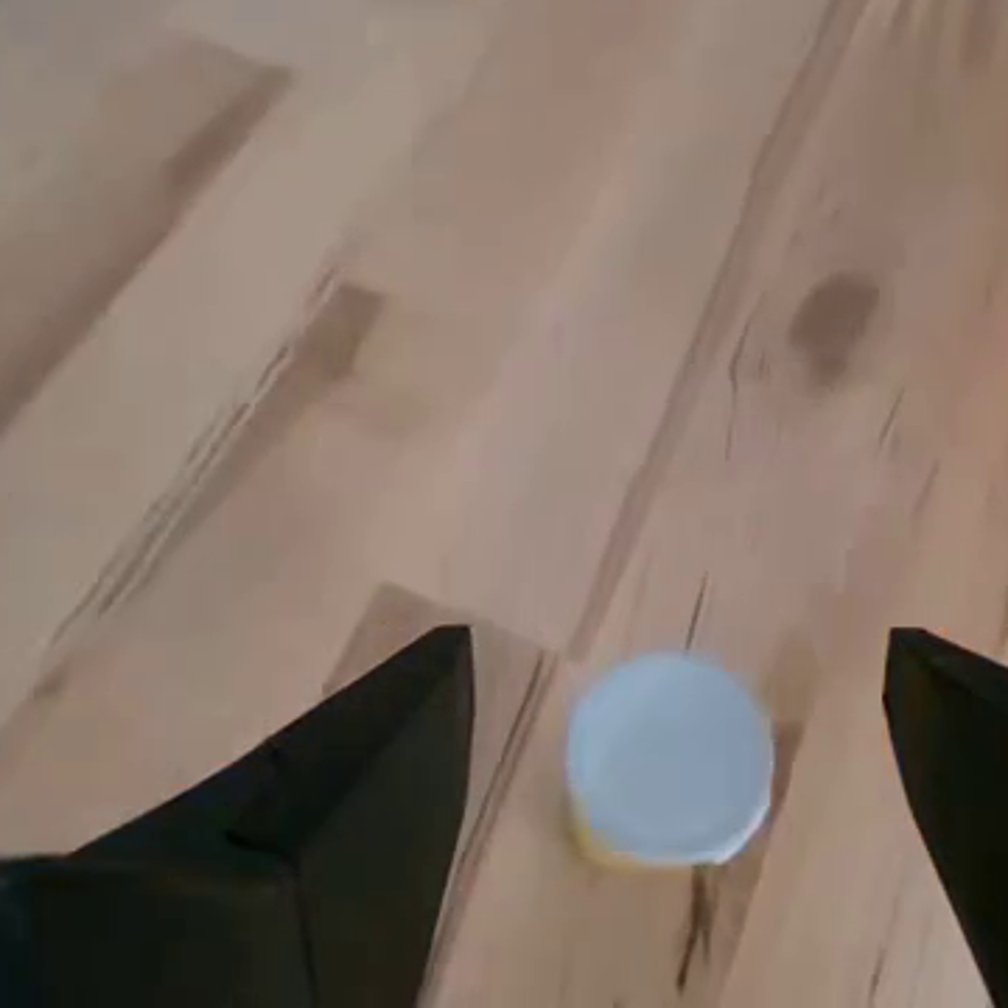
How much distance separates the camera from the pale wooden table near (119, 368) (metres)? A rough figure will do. Looks like 0.20 metres.
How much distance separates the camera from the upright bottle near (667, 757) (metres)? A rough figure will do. Looks like 0.11 metres.
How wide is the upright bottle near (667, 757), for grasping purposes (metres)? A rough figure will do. Maybe 0.03 metres.
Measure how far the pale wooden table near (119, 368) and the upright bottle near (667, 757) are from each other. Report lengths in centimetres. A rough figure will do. About 16 centimetres apart.
